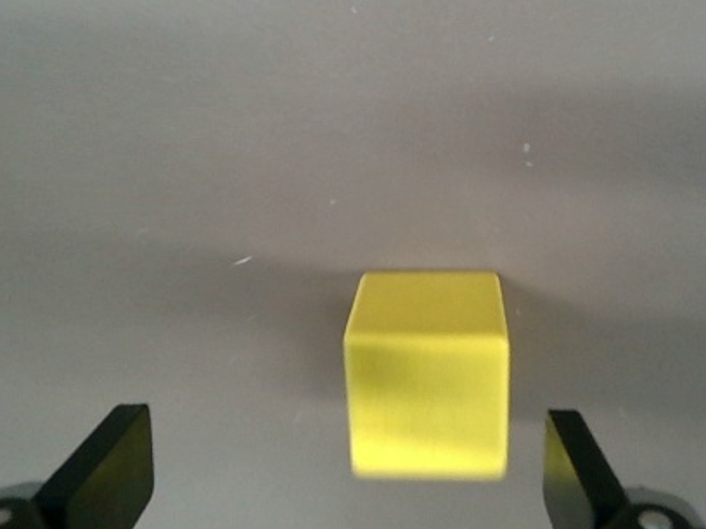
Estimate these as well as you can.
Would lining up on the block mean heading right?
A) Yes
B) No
A)
